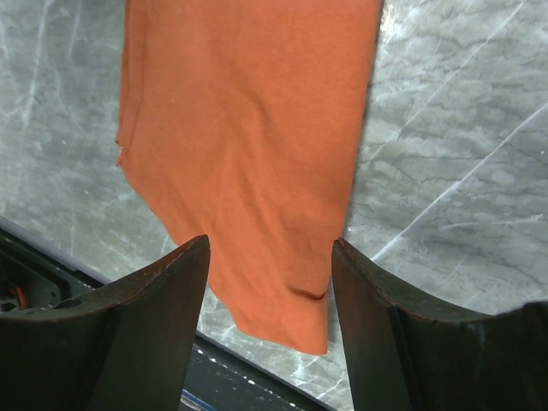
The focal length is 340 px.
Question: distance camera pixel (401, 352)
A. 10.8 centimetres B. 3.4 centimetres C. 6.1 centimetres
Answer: C

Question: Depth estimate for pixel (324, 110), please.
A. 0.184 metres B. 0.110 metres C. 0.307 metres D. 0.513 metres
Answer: A

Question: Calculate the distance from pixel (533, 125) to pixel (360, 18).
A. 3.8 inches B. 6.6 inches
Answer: A

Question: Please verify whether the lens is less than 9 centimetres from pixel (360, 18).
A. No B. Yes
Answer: A

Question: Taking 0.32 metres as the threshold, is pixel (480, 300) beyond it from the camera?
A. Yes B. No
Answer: B

